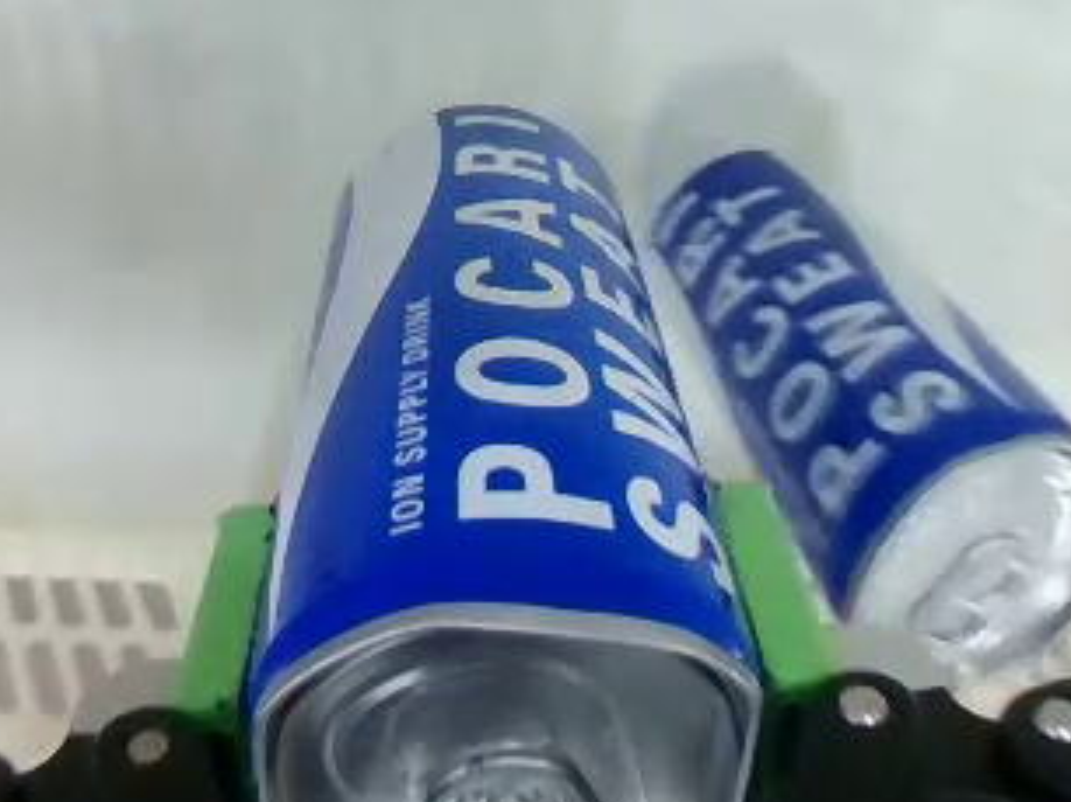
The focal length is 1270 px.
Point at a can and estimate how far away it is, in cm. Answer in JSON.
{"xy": [953, 516], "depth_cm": 18.3}
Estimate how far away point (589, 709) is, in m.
0.103
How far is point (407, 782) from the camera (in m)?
0.104
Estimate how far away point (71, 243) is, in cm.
29.2
